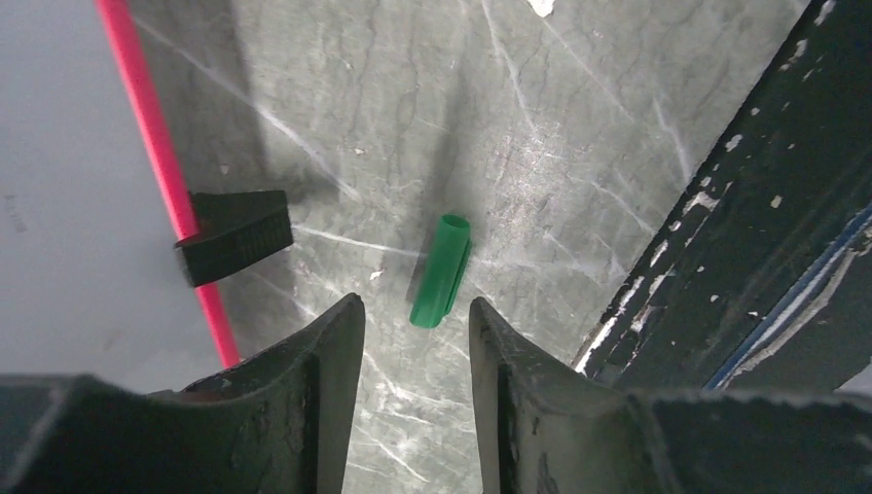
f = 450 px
Estimate the green cap's real width, not how big it looks in the image. Give it in centimetres.

I'd estimate 1.4 cm.

How long would the green cap be if I held it up to a ruler, in centimetres?

About 4.3 cm.

